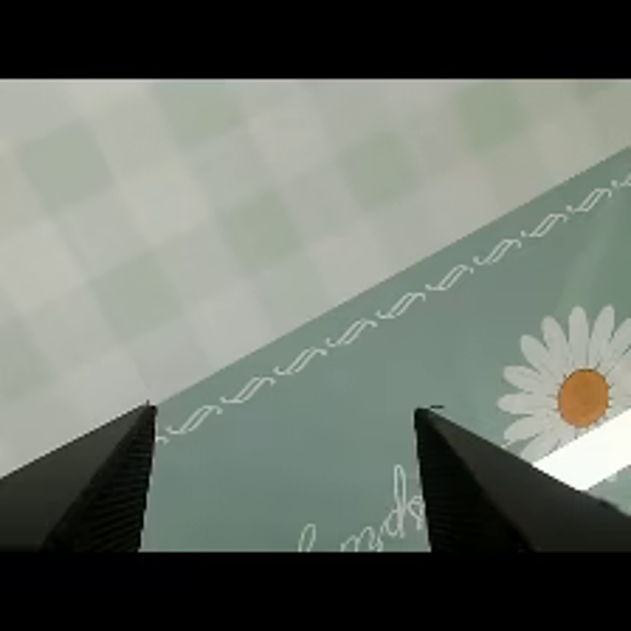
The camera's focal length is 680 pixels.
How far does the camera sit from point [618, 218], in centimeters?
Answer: 43.1 centimeters, roughly.
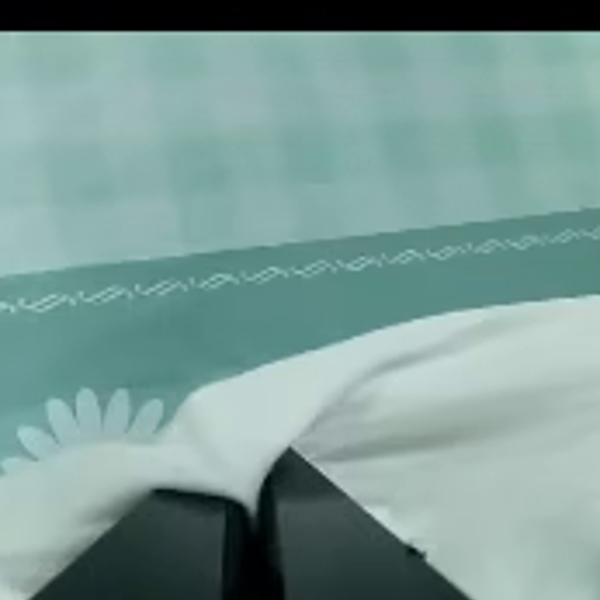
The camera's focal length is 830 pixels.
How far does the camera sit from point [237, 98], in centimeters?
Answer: 54.4 centimeters, roughly.
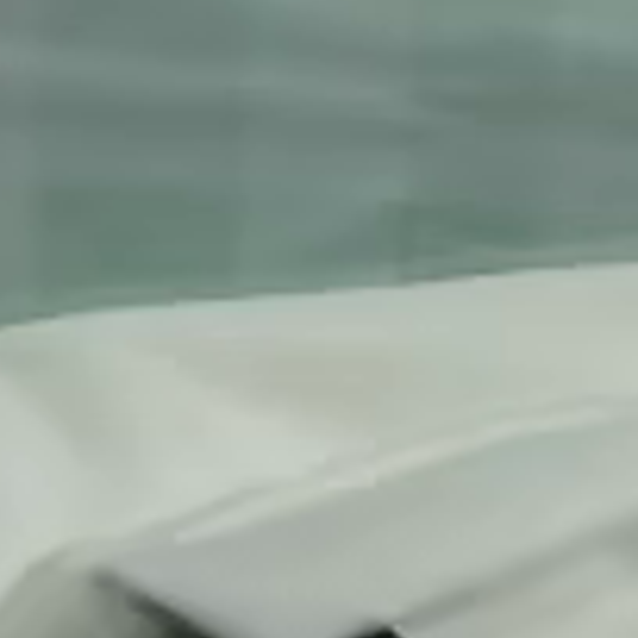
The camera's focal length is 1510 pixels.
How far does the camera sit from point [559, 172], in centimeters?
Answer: 31.2 centimeters, roughly.
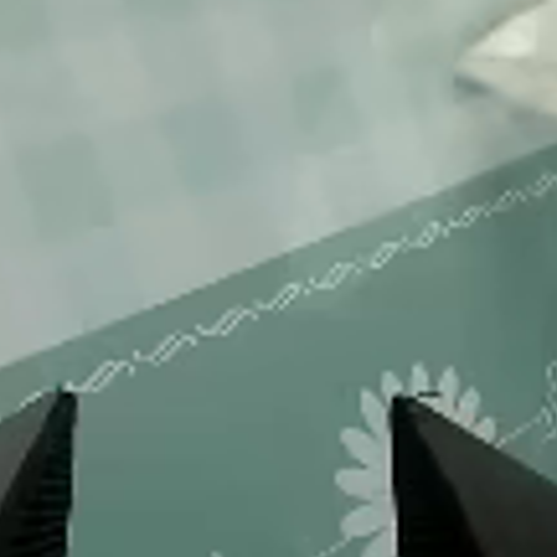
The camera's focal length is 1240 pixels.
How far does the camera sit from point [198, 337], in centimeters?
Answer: 52.6 centimeters, roughly.
